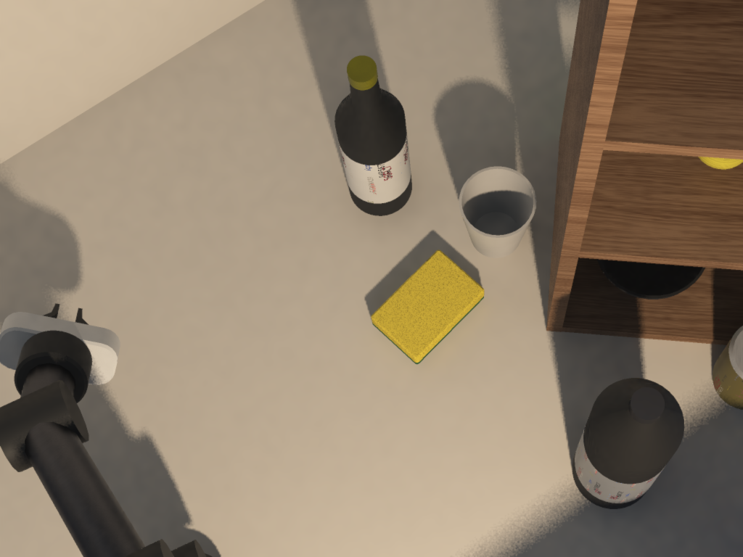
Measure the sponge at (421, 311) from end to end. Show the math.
True size: about 11.7 cm
Edge pixels: (392, 341), (463, 270)
Apparent size = sqrt((463 - 392)^2 + (341 - 270)^2) = 100 px
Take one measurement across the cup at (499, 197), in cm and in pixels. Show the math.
True size: about 9.8 cm
Edge pixels: (475, 246), (513, 170)
Apparent size = sqrt((513 - 475)^2 + (246 - 170)^2) = 85 px
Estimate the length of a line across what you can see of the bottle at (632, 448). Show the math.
True size: about 8.4 cm
Edge pixels: (589, 417), (662, 469)
Apparent size = sqrt((662 - 589)^2 + (469 - 417)^2) = 90 px
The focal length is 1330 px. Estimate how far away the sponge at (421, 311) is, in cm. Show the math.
Distance = focal length * true size / apparent size = 1330 * 11.7 / 100 = 155.6 cm
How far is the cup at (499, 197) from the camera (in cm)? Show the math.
Distance = focal length * true size / apparent size = 1330 * 9.8 / 85 = 153.3 cm
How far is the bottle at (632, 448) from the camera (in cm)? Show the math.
Distance = focal length * true size / apparent size = 1330 * 8.4 / 90 = 124.1 cm
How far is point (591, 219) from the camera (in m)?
1.29
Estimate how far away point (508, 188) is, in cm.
152.5
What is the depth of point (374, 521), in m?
1.48
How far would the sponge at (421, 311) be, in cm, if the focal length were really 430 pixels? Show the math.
Distance = focal length * true size / apparent size = 430 * 11.7 / 100 = 50.3 cm
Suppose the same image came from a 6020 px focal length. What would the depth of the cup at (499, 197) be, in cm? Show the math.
Distance = focal length * true size / apparent size = 6020 * 9.8 / 85 = 694.1 cm
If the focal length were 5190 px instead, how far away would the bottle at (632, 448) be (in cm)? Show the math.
Distance = focal length * true size / apparent size = 5190 * 8.4 / 90 = 484.4 cm
